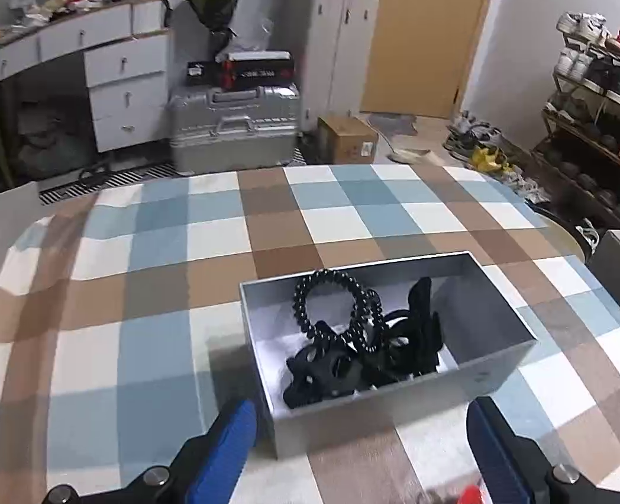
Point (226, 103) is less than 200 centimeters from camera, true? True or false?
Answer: True
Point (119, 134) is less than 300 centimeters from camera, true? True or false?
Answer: True
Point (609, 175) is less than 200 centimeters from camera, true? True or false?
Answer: True
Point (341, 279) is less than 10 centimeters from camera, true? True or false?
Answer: False
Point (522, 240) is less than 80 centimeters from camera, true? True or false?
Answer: True
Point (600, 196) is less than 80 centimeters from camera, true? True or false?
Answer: False
